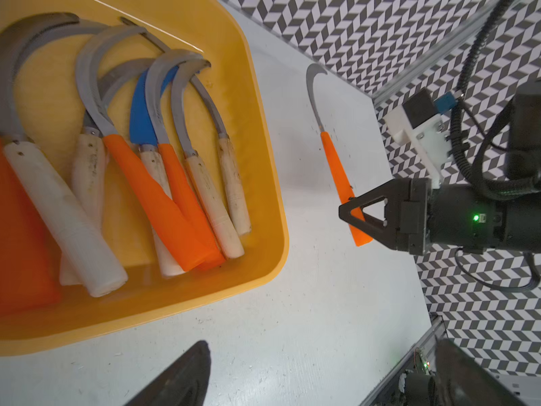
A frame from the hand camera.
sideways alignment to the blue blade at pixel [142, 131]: 18.3 cm left
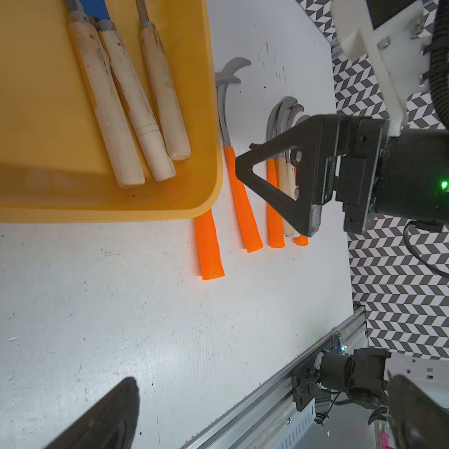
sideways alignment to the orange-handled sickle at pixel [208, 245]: 4.3 cm left
